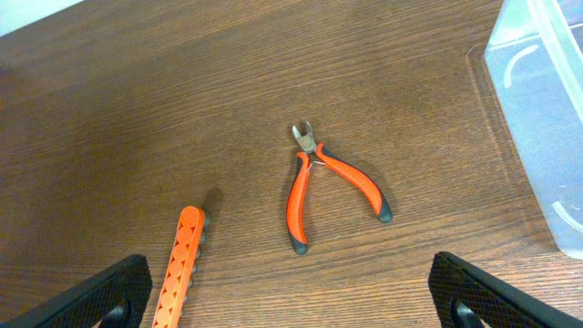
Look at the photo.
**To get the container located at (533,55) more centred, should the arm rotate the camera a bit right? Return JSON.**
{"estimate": "yes"}

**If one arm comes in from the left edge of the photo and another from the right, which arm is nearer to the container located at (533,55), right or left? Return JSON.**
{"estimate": "right"}

